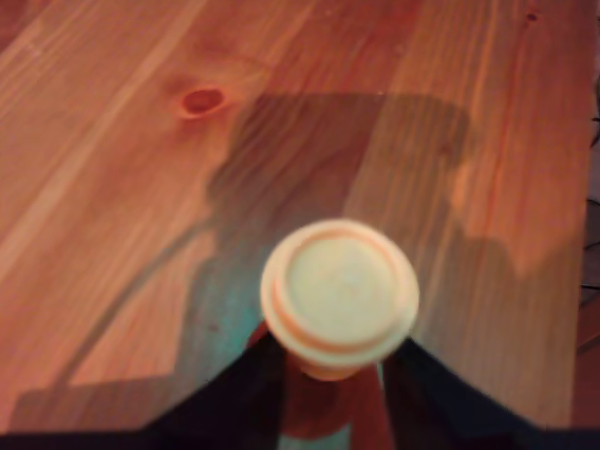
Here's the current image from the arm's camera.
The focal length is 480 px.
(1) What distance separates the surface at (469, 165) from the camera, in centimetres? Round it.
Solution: Around 19 cm.
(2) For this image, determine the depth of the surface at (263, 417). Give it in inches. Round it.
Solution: Around 4 in.
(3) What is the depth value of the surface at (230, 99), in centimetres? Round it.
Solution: That's 18 cm.
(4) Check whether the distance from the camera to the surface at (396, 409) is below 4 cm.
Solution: No.
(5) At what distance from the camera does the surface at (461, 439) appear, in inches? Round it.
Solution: I'd estimate 3 in.
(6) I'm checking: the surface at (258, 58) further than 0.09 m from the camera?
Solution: Yes.
